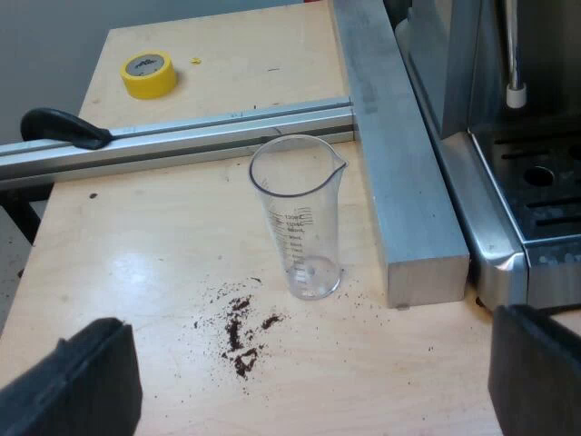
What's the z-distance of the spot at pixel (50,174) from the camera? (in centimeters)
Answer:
50.3 cm
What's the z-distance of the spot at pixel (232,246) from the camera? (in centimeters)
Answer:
43.1 cm
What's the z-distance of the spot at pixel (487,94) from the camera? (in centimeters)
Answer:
38.7 cm
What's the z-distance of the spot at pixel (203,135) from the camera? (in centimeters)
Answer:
48.4 cm
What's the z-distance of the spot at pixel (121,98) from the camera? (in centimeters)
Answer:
58.9 cm
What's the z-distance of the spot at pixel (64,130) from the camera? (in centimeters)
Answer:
49.4 cm
